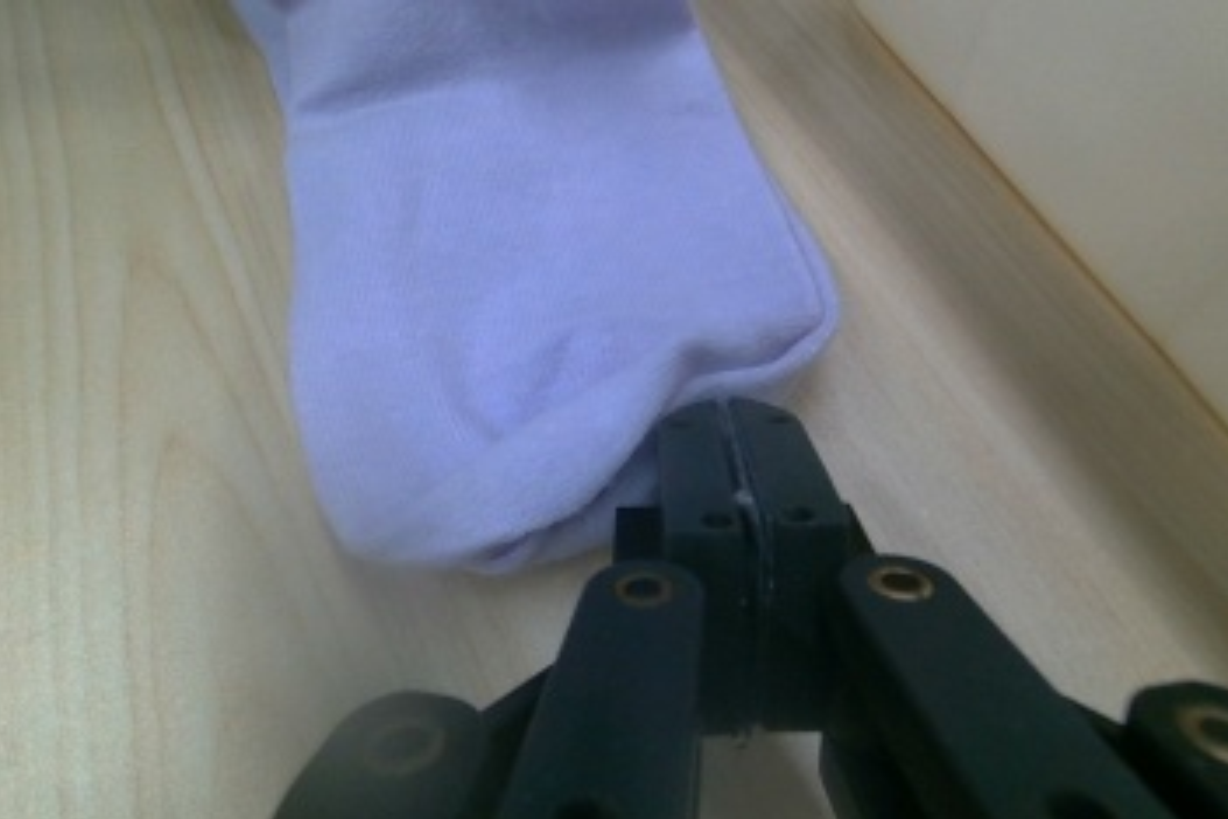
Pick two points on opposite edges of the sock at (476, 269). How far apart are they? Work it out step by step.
Physical size: about 7.6 cm
Edges: (296, 296), (794, 224)
Size in pixels = sqrt((794 - 296)^2 + (296 - 224)^2) = 503 px
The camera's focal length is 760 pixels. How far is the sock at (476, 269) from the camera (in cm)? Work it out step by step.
Distance = focal length * physical size / size in pixels = 760 * 7.6 / 503 = 11.5 cm
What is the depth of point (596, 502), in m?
0.09
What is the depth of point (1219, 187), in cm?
10.0
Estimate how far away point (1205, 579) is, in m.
0.11
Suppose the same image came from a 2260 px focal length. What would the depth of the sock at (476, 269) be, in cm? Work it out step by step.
Distance = focal length * physical size / size in pixels = 2260 * 7.6 / 503 = 34.1 cm
